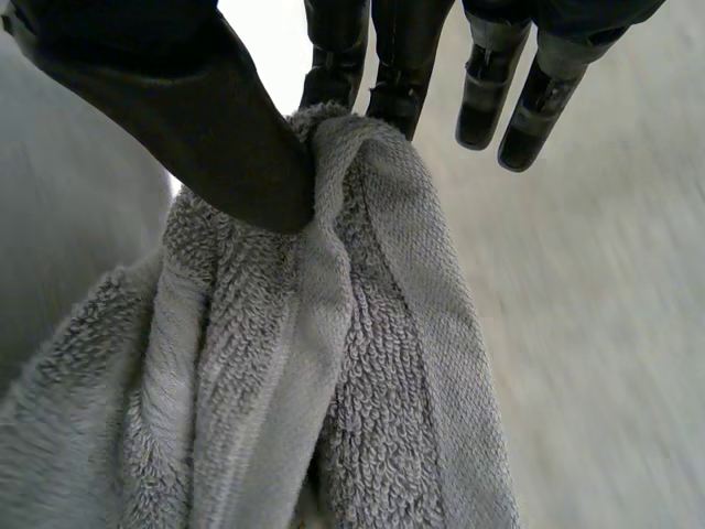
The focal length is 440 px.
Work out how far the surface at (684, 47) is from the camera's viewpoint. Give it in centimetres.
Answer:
The camera is 55.1 centimetres from the surface at (684, 47).
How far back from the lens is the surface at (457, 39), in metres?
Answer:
0.711 metres from the camera.
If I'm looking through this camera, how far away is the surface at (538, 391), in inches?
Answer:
About 21.4 inches from the camera.
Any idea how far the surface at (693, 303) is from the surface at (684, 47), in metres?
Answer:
~0.329 metres
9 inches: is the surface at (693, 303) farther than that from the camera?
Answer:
Yep
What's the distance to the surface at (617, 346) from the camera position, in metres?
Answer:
0.514 metres, roughly.
